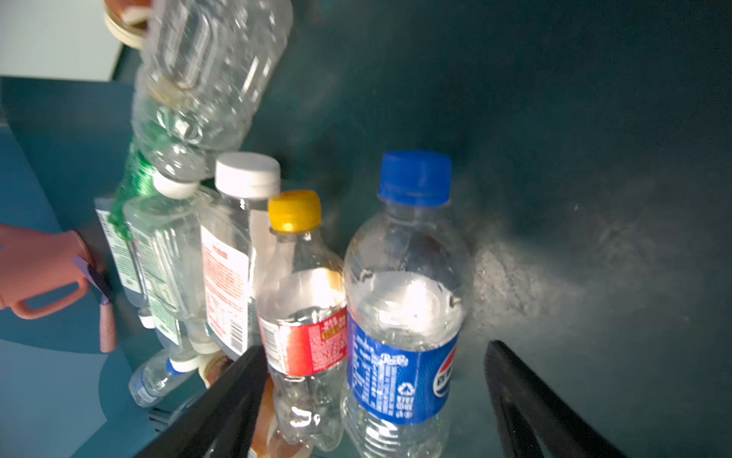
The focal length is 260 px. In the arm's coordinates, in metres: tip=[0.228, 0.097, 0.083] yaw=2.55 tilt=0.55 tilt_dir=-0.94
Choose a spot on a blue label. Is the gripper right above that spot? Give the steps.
Blue label: at (400, 380)
Going straight down, the gripper lands at: (384, 330)
Error right in the image ~ 0.008 m
Error up in the image ~ -0.024 m
Image right, in the arm's axes = (cos(yaw), sin(yaw)) = (cos(2.55), sin(2.55)) = (-0.830, 0.558)
Image up, in the arm's axes = (-sin(yaw), cos(yaw)) = (-0.558, -0.830)
Move = error right * image right + error up * image up = 0.008 * (-0.830, 0.558) + (-0.024) * (-0.558, -0.830) = (0.007, 0.024) m
New position = tip + move = (0.228, 0.097) + (0.007, 0.024) = (0.235, 0.121) m
Distance to move = sqrt(0.007**2 + 0.024**2) = 0.025 m
Lined up (within 0.02 m)? 0.025 >= 0.02, so no
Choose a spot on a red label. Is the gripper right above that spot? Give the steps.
Red label: at (305, 340)
Going straight down, the gripper lands at: (384, 330)
Error right in the image ~ -0.050 m
Error up in the image ~ -0.030 m
Image right, in the arm's axes = (cos(yaw), sin(yaw)) = (cos(2.55), sin(2.55)) = (-0.830, 0.558)
Image up, in the arm's axes = (-sin(yaw), cos(yaw)) = (-0.558, -0.830)
Move = error right * image right + error up * image up = -0.050 * (-0.830, 0.558) + (-0.030) * (-0.558, -0.830) = (0.058, -0.003) m
New position = tip + move = (0.228, 0.097) + (0.058, -0.003) = (0.286, 0.094) m
Distance to move = sqrt(0.058**2 + (-0.003)**2) = 0.058 m
Lined up (within 0.02 m)? 0.058 >= 0.02, so no
